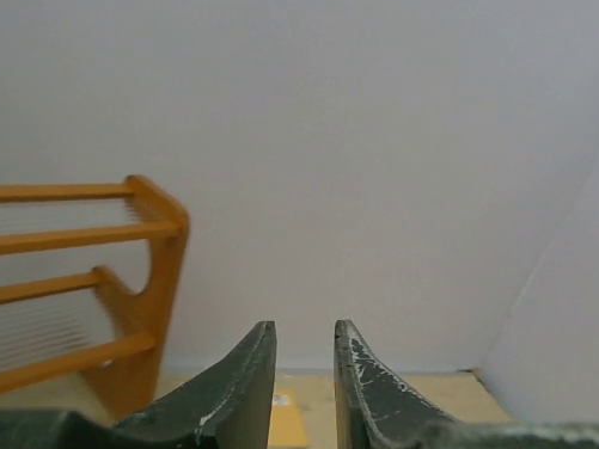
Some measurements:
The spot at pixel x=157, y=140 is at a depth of 581 mm.
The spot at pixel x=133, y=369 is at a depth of 534 mm.
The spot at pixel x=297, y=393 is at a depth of 714 mm.
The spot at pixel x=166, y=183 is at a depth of 605 mm.
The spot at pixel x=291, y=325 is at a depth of 754 mm.
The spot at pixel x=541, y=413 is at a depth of 794 mm.
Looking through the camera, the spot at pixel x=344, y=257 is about 729 mm away.
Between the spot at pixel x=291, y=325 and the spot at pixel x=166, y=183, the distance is 305 mm.
